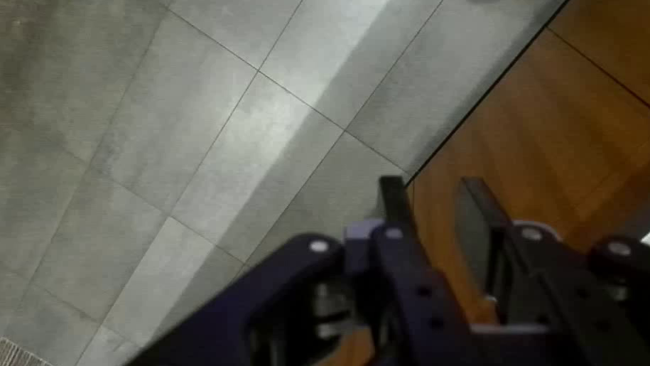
The camera sees the surface at (560,27) at a depth of 1.19 meters.
Measured point to point, the surface at (45,158) and the surface at (123,305) are 0.65 meters apart.
The vector from the surface at (428,8) to the surface at (48,176) has a length of 1.42 meters.
